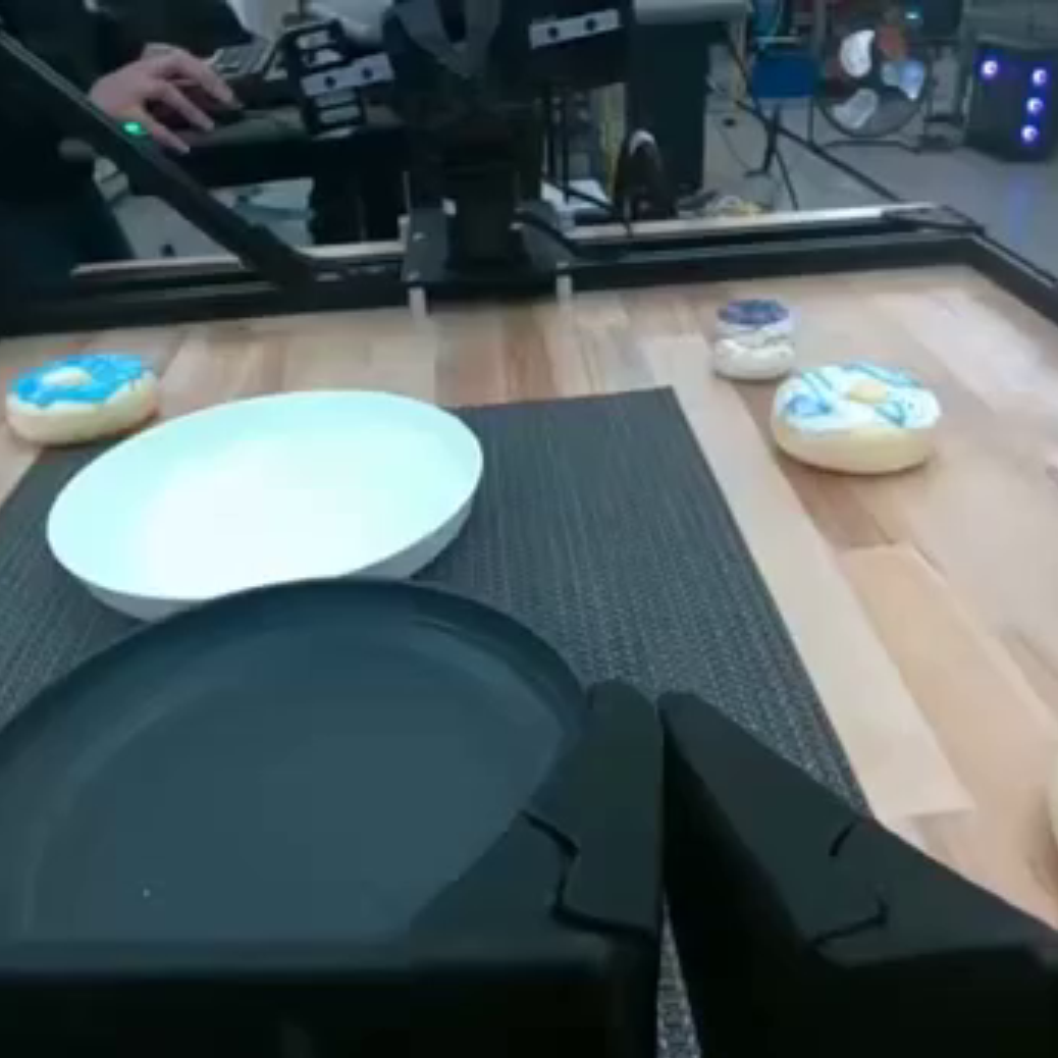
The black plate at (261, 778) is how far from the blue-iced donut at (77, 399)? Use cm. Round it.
about 33 centimetres
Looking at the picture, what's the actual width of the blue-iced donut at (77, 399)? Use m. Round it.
about 0.08 metres
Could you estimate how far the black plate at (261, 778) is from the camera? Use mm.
about 319 millimetres
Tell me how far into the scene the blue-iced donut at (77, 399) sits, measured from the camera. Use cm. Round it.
about 55 centimetres
